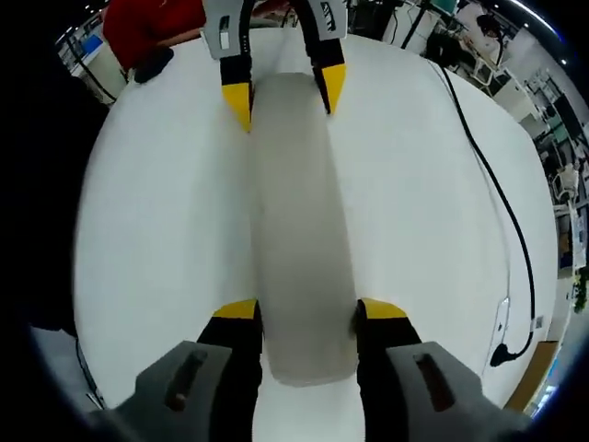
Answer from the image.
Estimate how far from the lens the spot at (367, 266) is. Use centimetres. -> ~13.5 cm
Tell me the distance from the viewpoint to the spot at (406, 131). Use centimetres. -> ~17.2 cm
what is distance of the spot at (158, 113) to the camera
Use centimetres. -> ~15.5 cm
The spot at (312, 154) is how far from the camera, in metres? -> ~0.114 m
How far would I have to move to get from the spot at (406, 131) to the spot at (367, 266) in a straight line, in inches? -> ~5.7 in
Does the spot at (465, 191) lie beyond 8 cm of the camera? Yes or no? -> Yes
